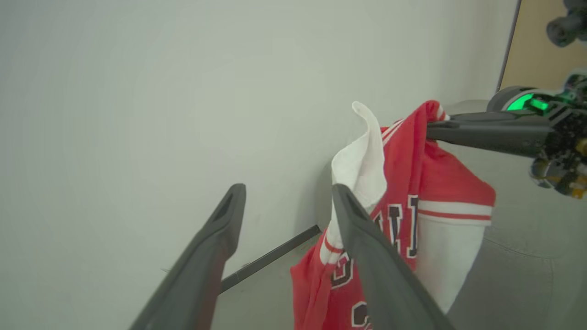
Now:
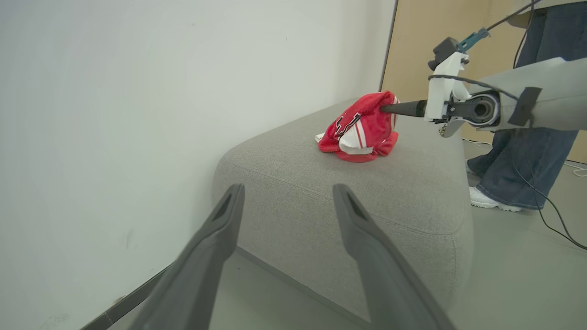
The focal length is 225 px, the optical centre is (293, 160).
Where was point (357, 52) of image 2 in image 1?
[465, 53]
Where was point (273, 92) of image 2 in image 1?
[370, 106]
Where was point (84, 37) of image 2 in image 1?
[243, 84]
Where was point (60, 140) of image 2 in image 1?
[226, 151]
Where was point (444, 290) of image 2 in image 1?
[536, 311]
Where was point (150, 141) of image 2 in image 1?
[275, 152]
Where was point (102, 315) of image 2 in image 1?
[235, 273]
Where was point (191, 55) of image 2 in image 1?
[306, 85]
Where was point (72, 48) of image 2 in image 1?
[236, 92]
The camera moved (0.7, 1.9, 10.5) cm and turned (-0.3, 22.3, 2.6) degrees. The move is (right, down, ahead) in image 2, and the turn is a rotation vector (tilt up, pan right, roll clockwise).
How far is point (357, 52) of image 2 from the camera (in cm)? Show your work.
Same point in image 1: (465, 53)
Lens distortion: too large to triangulate
Depth ≈ 116.4 cm
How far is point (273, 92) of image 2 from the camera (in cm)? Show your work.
Same point in image 1: (370, 106)
Lens distortion: small
Without the rotation = (370, 106) rotated by (0.3, -22.3, -2.6) degrees = (277, 106)
Parallax in y = 106 - 92 = 14 px
Pixels from centre = 106 - 160 = -54 px
Depth = (focal length · move down - pixels from centre · move ahead) / parallax = (225 · 1.9 - (-54) · 10.5) / 14 = (427.5 - (-567)) / 14 = 994.5 / 14 = 71.0 cm
